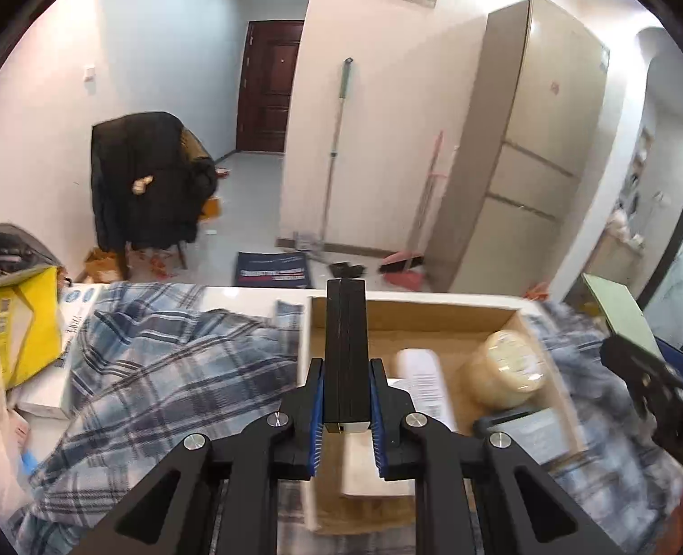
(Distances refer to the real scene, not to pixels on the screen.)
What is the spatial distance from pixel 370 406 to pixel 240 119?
172.00 inches

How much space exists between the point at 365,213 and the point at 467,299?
4.332ft

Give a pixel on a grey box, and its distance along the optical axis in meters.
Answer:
(533,430), 0.159 meters

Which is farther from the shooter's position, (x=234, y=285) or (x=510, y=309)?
(x=234, y=285)

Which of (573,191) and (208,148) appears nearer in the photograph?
(573,191)

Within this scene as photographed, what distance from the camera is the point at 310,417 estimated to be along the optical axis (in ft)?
0.25

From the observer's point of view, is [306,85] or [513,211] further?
[306,85]

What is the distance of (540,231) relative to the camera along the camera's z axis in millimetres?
1127

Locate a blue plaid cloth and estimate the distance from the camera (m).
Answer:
(166, 351), 0.194 m

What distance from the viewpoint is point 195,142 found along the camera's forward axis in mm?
1025

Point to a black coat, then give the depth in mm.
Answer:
(144, 189), 934 mm

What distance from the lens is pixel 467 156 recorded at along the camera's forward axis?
124.1 cm

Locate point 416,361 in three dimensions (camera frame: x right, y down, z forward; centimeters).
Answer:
(6.5, 7.3, 22.8)

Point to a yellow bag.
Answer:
(22, 324)

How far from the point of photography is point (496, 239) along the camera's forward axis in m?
1.18

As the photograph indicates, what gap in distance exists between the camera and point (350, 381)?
9.9 centimetres

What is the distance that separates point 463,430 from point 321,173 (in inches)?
58.19

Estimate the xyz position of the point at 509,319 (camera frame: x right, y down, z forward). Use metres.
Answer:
(0.195, 0.046, 0.277)

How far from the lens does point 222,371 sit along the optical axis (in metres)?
0.19

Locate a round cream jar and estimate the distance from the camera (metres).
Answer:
(504,367), 0.195 metres

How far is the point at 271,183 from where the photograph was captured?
270.7 centimetres

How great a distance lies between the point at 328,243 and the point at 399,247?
45.1 centimetres

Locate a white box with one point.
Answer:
(373, 468)
